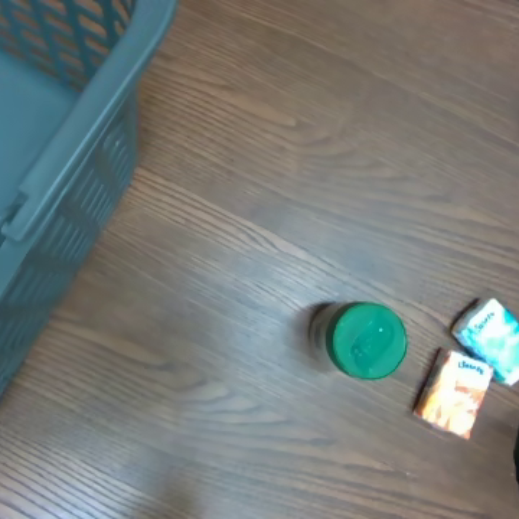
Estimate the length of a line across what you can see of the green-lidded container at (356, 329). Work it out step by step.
Actual size ≈ 6.3 cm
Opposite edges: (357, 303), (357, 378)
Size in the image = 378 - 303 = 75 px
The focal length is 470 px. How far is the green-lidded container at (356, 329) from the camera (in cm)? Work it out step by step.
Depth = focal length * actual size / size in the image = 470 * 6.3 / 75 = 39.5 cm
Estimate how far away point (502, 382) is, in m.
0.487
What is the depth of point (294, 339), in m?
0.475
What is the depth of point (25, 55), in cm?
45.6
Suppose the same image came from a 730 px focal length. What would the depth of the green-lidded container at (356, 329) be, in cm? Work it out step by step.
Depth = focal length * actual size / size in the image = 730 * 6.3 / 75 = 61.3 cm
